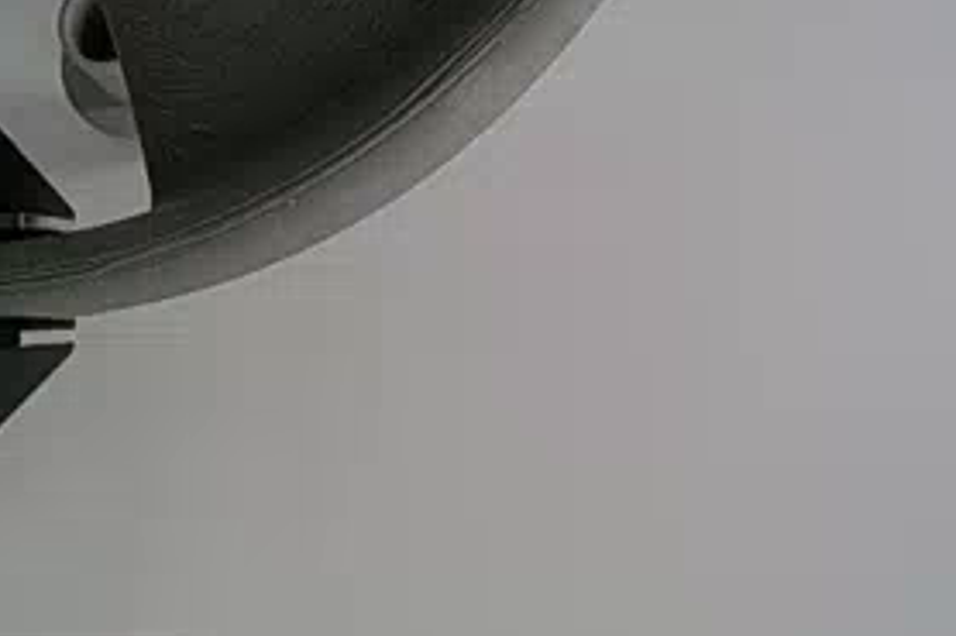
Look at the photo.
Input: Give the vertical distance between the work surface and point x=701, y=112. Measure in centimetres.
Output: Point x=701, y=112 is 0 cm above the work surface.
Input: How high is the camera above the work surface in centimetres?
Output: The camera is 39 cm above the work surface.
